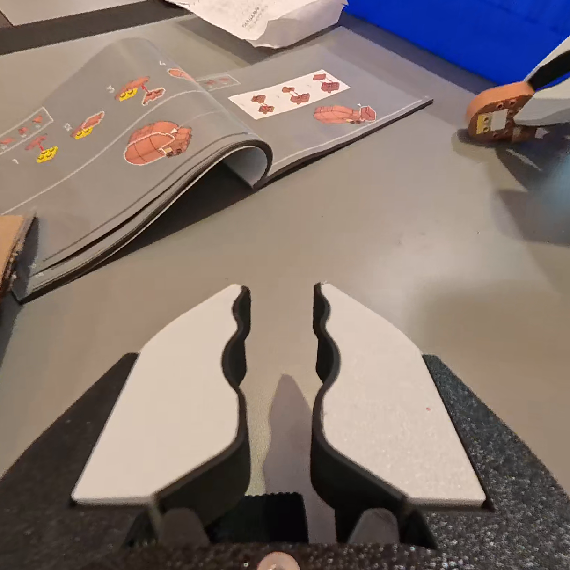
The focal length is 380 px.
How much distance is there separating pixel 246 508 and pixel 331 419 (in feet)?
0.31

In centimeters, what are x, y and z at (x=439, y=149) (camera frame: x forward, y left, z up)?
(30.0, -11.8, 10.1)

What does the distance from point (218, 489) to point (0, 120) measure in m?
0.32

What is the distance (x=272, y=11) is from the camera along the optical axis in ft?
1.18

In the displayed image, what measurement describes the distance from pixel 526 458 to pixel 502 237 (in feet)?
0.70

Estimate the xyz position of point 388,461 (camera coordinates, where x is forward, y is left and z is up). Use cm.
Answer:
(6.5, -1.9, -3.2)

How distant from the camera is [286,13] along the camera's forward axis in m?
0.36

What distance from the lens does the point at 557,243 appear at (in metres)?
0.25

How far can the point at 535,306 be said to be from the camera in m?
0.21

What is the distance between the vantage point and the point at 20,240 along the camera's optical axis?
0.623 feet

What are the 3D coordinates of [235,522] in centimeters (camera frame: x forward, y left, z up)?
(13.8, 1.9, -9.3)

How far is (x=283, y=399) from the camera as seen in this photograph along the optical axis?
17.1 centimetres

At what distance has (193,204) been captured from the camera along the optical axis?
0.24 meters

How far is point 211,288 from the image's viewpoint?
20.6 centimetres

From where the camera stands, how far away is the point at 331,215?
24.8cm
